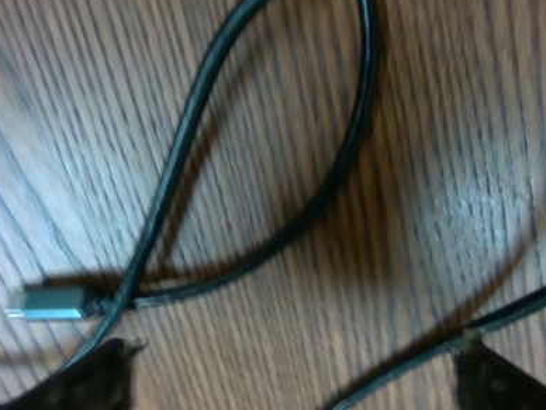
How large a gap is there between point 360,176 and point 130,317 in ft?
0.285

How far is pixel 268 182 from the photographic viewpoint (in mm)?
131

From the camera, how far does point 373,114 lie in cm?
12.1

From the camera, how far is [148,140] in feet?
0.433

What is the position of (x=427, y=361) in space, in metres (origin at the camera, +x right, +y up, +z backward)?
(0.049, -0.049, -0.142)

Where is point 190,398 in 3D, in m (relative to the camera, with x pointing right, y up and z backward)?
(-0.028, -0.066, -0.158)

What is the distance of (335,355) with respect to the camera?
145 millimetres

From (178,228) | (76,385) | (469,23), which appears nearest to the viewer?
(76,385)

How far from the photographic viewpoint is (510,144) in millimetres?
119

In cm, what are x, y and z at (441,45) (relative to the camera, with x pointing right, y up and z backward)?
(4.3, 4.1, -11.4)

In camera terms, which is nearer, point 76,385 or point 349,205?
point 76,385

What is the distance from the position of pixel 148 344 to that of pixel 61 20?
10.1 centimetres

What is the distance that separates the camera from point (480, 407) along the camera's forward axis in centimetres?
8.4

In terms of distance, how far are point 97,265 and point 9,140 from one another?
0.045 meters

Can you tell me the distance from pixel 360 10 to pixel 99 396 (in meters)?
0.103

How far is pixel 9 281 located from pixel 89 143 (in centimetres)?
5.7

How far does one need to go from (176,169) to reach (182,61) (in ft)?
0.097

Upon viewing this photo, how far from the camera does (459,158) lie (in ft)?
0.400

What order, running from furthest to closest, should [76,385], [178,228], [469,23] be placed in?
1. [178,228]
2. [469,23]
3. [76,385]

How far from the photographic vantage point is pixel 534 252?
127mm

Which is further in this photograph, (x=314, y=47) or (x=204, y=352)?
(x=204, y=352)

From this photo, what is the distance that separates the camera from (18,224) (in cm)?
14.6

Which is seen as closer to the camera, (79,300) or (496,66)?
(496,66)
